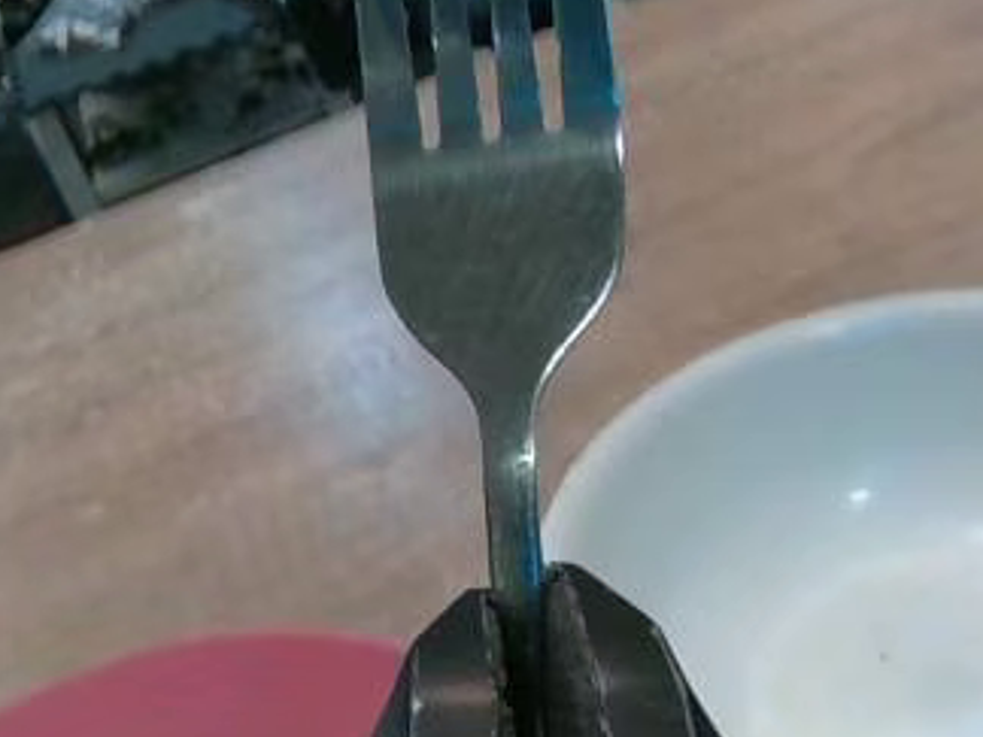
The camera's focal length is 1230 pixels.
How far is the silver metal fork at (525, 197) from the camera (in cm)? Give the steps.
Real size: about 2.4 cm
Edges: (377, 211), (622, 189)
Apparent size = sqrt((622 - 377)^2 + (211 - 189)^2) = 246 px
Depth = focal length * real size / apparent size = 1230 * 2.4 / 246 = 12.0 cm
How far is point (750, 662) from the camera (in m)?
0.254
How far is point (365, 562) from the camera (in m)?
0.338
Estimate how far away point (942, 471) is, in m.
0.271
